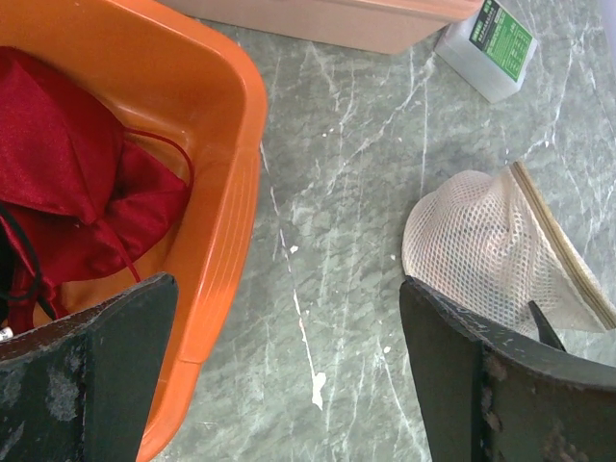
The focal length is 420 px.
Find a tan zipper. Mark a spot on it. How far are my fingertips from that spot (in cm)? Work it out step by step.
Where the fingertips would meet: at (286, 282), depth: about 14.9 cm
Tan zipper: at (591, 295), depth: about 31.4 cm
Ahead = object depth - fingertip depth = 31.4 - 14.9 = 16.5 cm
Right of the fingertips: about 22.6 cm
Down from the fingertips: about 3.0 cm
Straight-line distance = sqrt(ahead^2 + right^2 + down^2) = sqrt(16.5^2 + 22.6^2 + 3.0^2) = 28.1 cm
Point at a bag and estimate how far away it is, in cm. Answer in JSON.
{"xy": [33, 144], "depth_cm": 26.1}
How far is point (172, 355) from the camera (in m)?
0.248
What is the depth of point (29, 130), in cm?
25.9
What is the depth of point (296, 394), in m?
0.380
